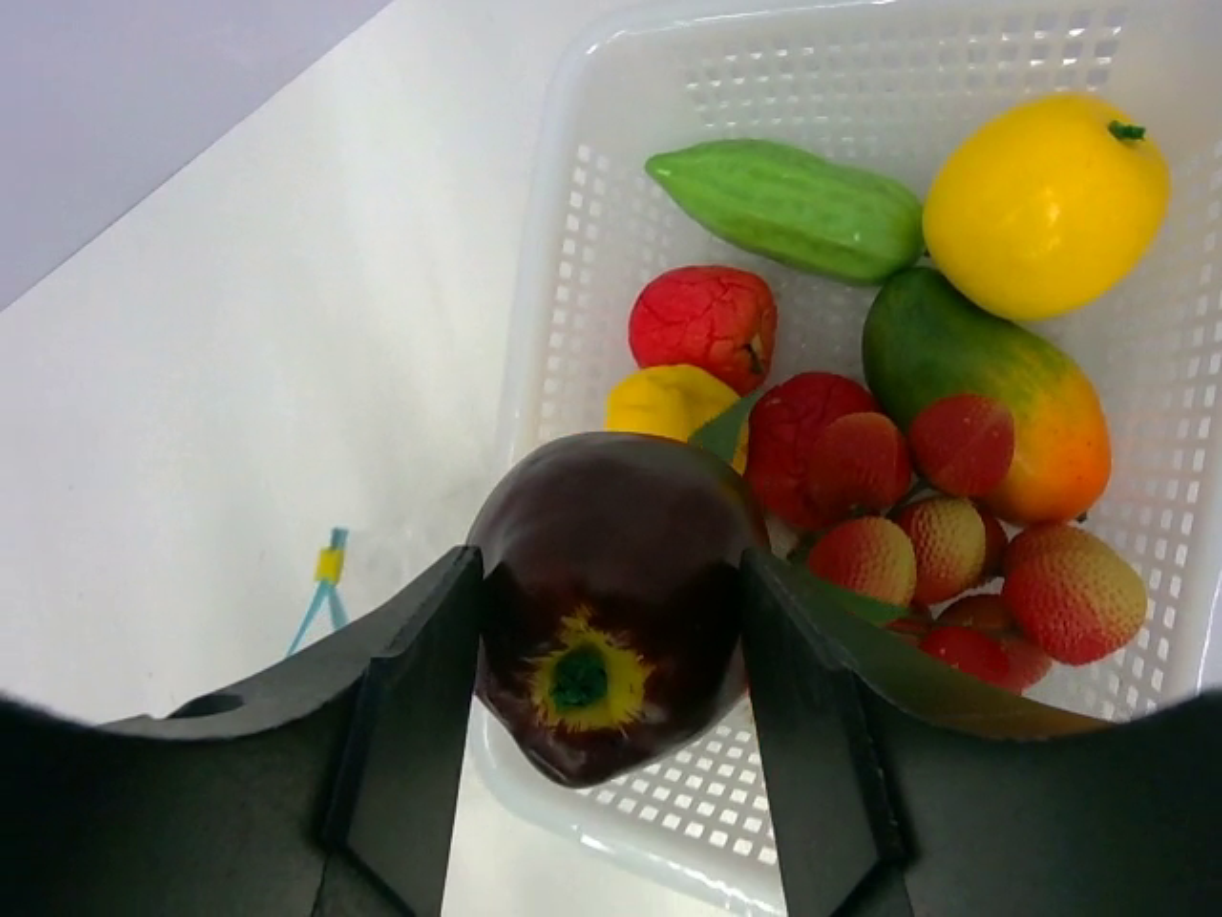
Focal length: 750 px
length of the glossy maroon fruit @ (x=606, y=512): 0.063m.
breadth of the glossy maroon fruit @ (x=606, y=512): 0.045m.
